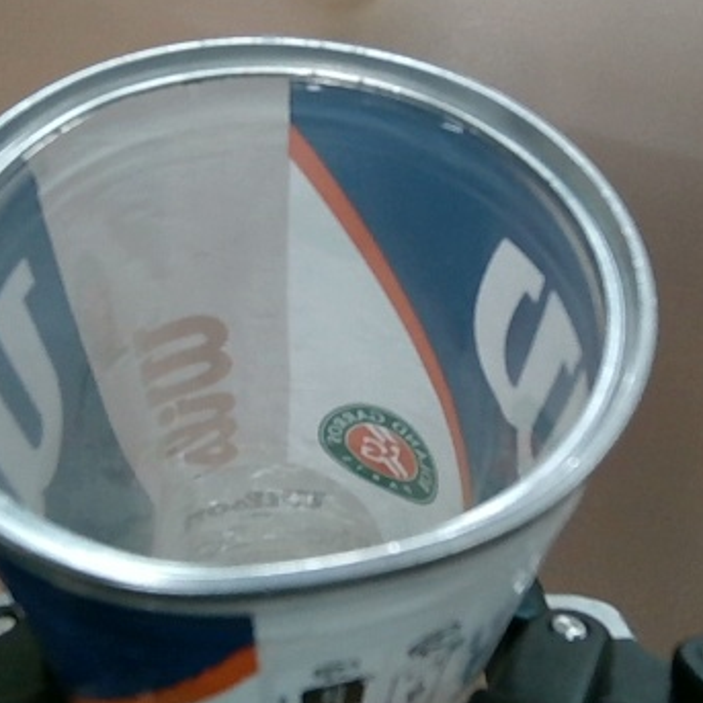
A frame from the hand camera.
Operator: how much left or right till im lined up with the can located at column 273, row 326
Answer in millimeters. Digits only. Use signs: + is right.
Robot: -4
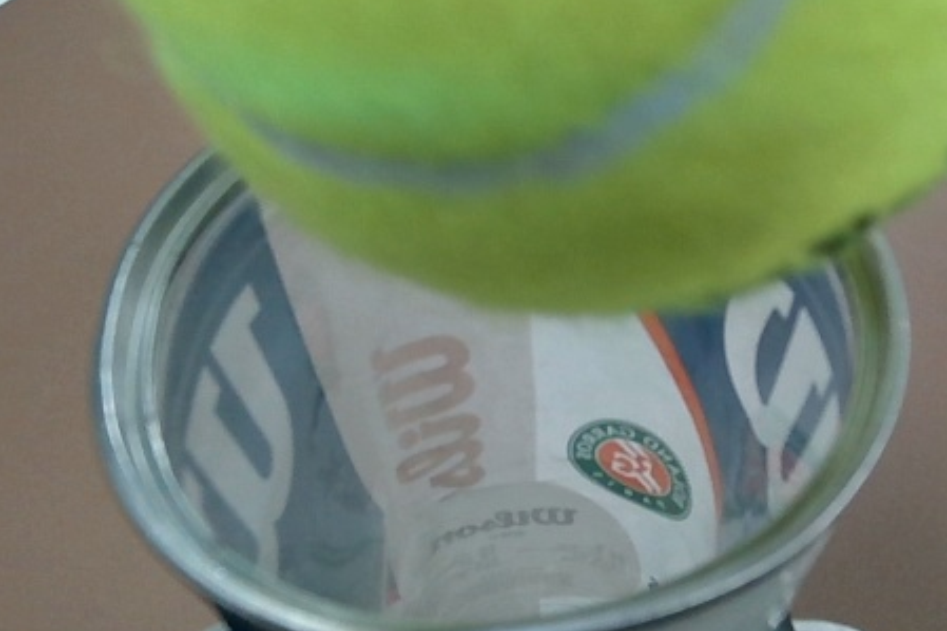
Operator: how much left or right till im lined up with the can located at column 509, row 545
Answer in millimeters. Digits only. Positive means right.
Robot: -11
